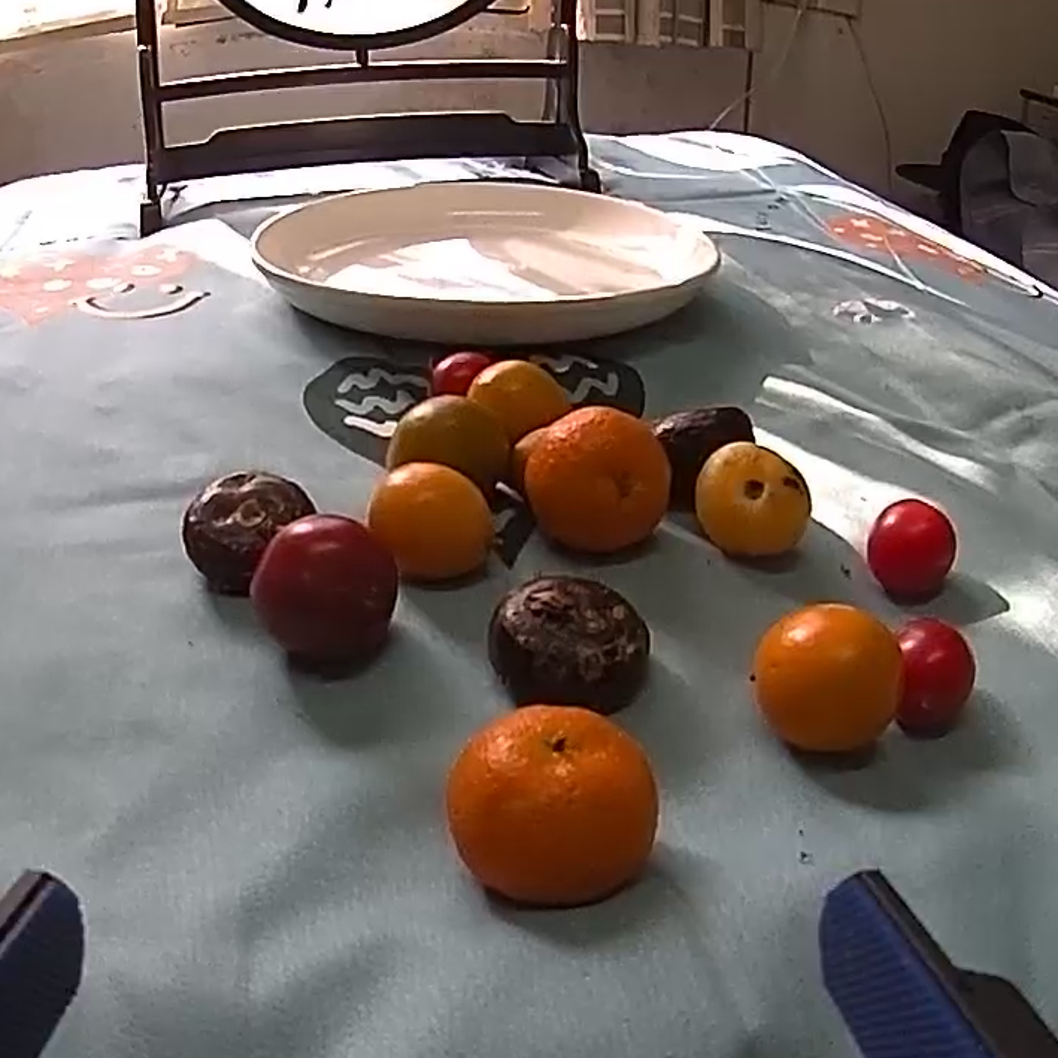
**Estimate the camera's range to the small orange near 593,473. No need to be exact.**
27 cm

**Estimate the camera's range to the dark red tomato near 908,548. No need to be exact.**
27 cm

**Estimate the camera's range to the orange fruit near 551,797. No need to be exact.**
18 cm

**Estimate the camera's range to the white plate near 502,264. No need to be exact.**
51 cm

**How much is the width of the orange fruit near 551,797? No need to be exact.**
4 cm

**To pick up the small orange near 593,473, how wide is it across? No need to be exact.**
5 cm

